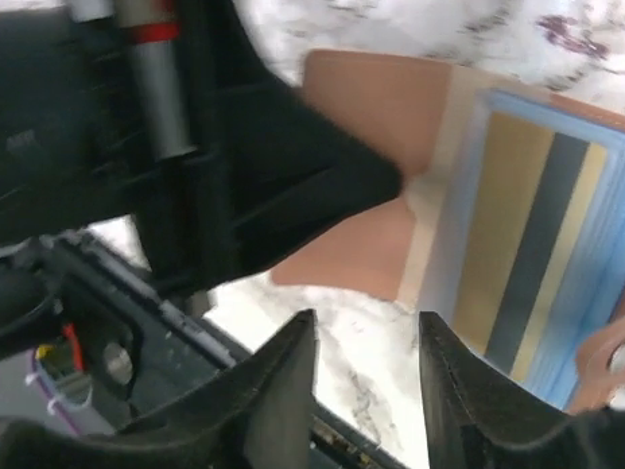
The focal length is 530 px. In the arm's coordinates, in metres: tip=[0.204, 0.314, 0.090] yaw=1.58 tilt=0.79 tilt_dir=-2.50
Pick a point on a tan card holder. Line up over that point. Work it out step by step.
Tan card holder: at (406, 105)
Going straight down, the gripper lands at: (463, 265)
Gap right in the image ~ -0.023 m
Gap up in the image ~ 0.060 m
Image right, in the arm's axes = (cos(yaw), sin(yaw)) = (cos(1.58), sin(1.58)) = (-0.009, 1.000)
Image up, in the arm's axes = (-sin(yaw), cos(yaw)) = (-1.000, -0.009)
Move = gap right * image right + gap up * image up = -0.023 * (-0.009, 1.000) + 0.060 * (-1.000, -0.009) = (-0.060, -0.024) m
Target = tip + move = (0.204, 0.314) + (-0.060, -0.024) = (0.144, 0.290) m
Length of the move = sqrt((-0.060)**2 + (-0.024)**2) = 0.065 m
Lined up before the move (within 0.02 m)? 0.065 >= 0.02, so no
